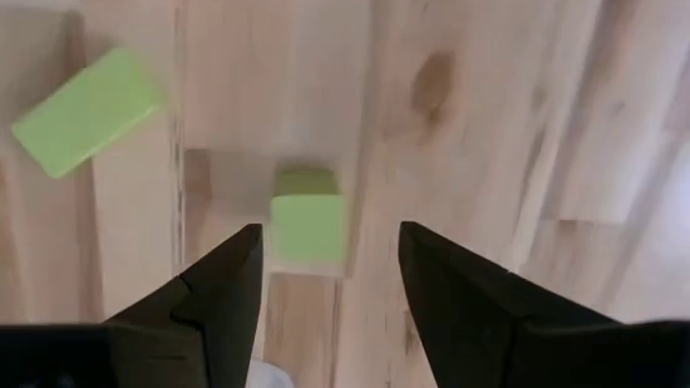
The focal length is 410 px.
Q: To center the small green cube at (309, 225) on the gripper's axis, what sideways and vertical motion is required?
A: left by 0.006m, down by 0.027m
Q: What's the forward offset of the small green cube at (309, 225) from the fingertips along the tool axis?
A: 0.058m
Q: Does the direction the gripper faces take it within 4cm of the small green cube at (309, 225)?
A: yes
